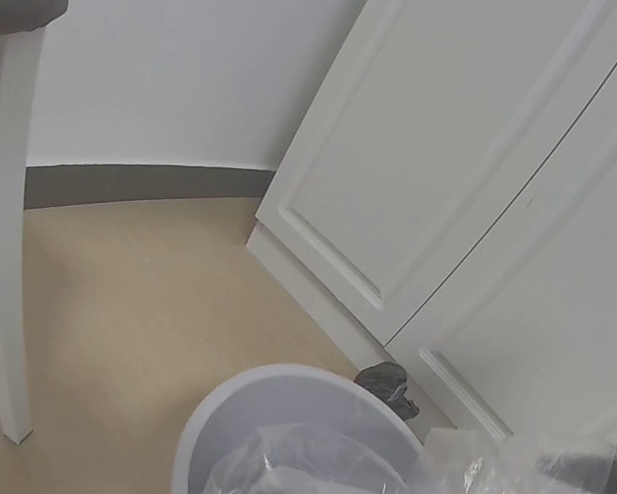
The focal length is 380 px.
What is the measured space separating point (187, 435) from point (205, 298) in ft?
1.619

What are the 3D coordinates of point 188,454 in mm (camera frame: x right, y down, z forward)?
(-69, 119, 190)

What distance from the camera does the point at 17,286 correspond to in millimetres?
230

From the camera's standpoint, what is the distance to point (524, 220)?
1.730 ft

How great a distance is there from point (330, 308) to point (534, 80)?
534mm

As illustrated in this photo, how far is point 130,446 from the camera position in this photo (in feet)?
1.266

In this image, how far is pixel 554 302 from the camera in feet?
1.656

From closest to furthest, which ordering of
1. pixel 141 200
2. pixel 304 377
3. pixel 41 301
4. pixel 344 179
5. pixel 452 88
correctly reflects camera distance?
pixel 304 377 < pixel 41 301 < pixel 452 88 < pixel 344 179 < pixel 141 200

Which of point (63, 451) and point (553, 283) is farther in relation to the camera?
point (553, 283)

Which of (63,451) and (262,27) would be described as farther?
(262,27)

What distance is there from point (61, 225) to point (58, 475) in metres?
0.491

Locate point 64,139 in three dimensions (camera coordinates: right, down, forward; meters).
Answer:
(-0.441, -0.218, 0.620)

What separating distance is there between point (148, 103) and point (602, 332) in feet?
2.846

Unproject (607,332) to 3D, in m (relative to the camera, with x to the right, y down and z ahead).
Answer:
(0.432, 0.099, 0.457)

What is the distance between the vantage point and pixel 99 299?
550 millimetres

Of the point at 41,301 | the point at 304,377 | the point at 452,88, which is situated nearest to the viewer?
the point at 304,377

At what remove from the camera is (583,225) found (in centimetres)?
47.7

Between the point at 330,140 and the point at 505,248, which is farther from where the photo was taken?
the point at 330,140

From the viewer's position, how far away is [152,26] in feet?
1.995

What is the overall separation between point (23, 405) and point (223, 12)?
74.2 centimetres

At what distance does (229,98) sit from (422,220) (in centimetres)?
51.5

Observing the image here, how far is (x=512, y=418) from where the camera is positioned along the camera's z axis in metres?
0.540

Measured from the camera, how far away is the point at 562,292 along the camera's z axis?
1.631 ft
